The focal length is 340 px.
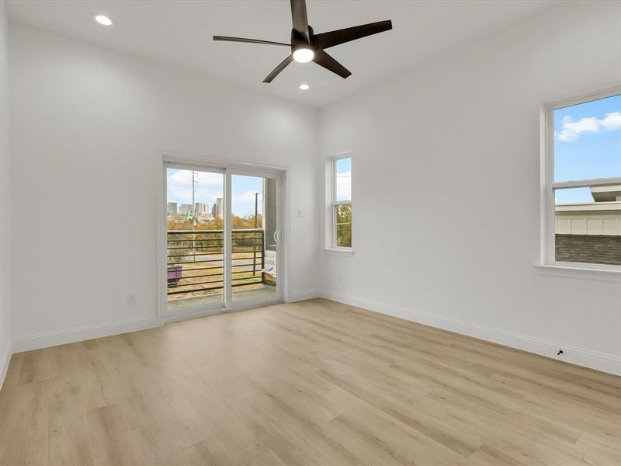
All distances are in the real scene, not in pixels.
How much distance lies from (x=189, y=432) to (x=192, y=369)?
3.00ft

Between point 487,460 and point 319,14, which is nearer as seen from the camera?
point 487,460

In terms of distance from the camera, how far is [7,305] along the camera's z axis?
9.79 ft

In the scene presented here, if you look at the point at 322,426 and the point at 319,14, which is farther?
the point at 319,14

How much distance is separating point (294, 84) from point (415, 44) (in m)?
1.67

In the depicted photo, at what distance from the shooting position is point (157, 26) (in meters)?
3.29

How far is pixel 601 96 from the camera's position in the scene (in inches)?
112

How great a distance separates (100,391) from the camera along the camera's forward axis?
96.4 inches

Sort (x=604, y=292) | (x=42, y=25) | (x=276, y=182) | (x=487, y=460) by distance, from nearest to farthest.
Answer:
(x=487, y=460), (x=604, y=292), (x=42, y=25), (x=276, y=182)

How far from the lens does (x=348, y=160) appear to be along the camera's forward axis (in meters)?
5.37

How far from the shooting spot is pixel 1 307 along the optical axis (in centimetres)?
266

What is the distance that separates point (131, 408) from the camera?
222 cm

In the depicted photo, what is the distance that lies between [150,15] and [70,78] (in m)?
1.13

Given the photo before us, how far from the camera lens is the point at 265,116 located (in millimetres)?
4961

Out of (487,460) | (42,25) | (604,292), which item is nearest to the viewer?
(487,460)

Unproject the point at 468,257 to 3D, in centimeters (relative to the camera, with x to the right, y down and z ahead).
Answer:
(173, 27, 366)

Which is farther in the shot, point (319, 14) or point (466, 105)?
point (466, 105)

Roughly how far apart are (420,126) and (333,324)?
264cm

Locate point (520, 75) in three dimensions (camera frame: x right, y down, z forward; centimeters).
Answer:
(202, -151, 323)

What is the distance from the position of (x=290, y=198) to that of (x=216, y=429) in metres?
3.72

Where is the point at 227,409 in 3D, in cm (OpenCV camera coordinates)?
(-55, 115, 219)

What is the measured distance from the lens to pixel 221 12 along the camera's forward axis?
10.1 feet

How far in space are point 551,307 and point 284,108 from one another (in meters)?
4.24
